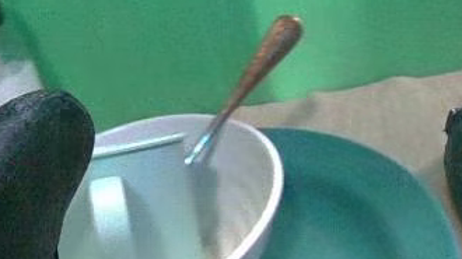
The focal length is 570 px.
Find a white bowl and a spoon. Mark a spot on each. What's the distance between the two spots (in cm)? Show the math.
White bowl: pixel (237, 184), depth ≈ 28.9 cm
Spoon: pixel (287, 30), depth ≈ 31.2 cm
Offset in the image plane ≈ 8.5 cm
Depth offset = 31.2 - 28.9 = 2.3 cm
Distance = sqrt(offset in the image plane^2 + depth offset^2) = sqrt(8.5^2 + 2.3^2) = 8.8 cm
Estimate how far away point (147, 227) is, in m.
0.22
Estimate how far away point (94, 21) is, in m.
0.43
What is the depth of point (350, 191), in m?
0.30
